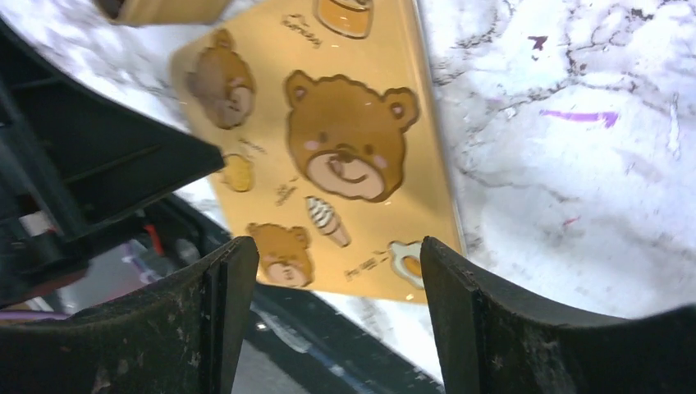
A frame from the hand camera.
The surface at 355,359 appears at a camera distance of 28.3 cm.
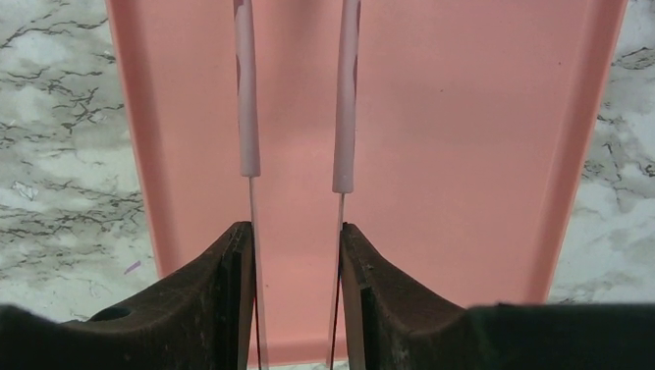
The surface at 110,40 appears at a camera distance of 18.1 cm.
